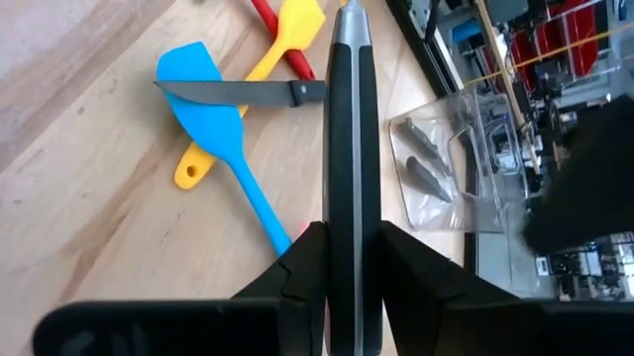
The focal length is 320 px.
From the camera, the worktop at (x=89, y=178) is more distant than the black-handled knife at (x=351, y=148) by 4.8cm.
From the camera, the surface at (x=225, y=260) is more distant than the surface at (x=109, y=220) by 4.4cm.
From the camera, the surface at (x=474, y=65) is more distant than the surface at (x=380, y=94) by 392.6cm.
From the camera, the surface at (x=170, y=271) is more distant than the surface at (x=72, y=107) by 2.3cm.
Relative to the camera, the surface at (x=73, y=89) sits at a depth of 14.7cm.
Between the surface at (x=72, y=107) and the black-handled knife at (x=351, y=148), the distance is 13.4cm.
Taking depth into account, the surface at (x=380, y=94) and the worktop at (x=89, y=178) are 33.1cm apart.
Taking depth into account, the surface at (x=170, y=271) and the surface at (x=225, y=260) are 3.4cm apart.
